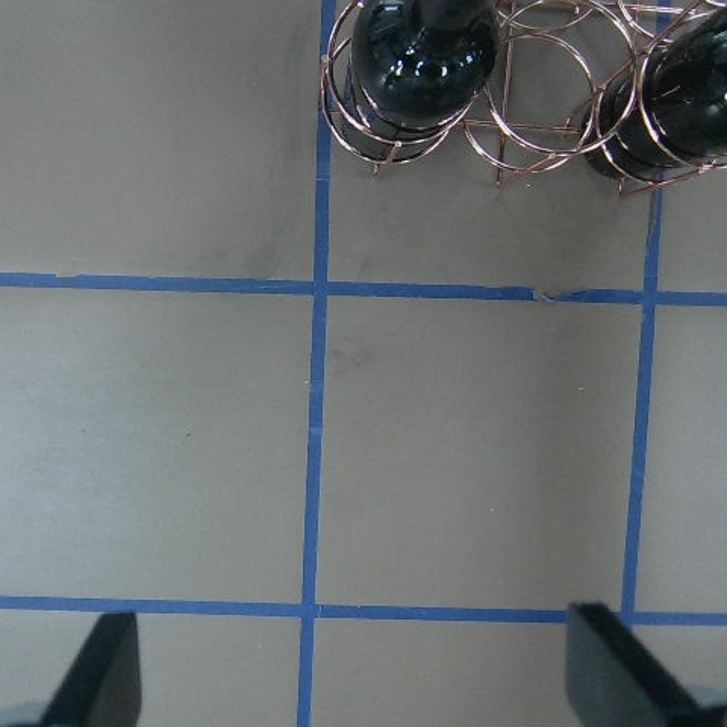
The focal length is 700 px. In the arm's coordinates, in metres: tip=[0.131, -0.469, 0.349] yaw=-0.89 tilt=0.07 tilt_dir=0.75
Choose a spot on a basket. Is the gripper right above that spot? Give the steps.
Basket: at (520, 90)
Going straight down, the gripper lands at: (317, 433)
Error right in the picture ≈ 0.145 m
Error up in the picture ≈ 0.242 m
Picture right, in the arm's axes = (cos(yaw), sin(yaw)) = (cos(-0.89), sin(-0.89)) = (0.629, -0.777)
Picture up, in the arm's axes = (-sin(yaw), cos(yaw)) = (0.777, 0.629)
Move = error right × picture right + error up × picture up = 0.145 × (0.629, -0.777) + 0.242 × (0.777, 0.629) = (0.279, 0.040) m
Goal = tip + move = (0.131, -0.469) + (0.279, 0.040) = (0.410, -0.429) m
Distance to move = √(0.279² + 0.040²) = 0.282 m
Lined up (within 0.02 m)? 0.282 ≥ 0.02, so no
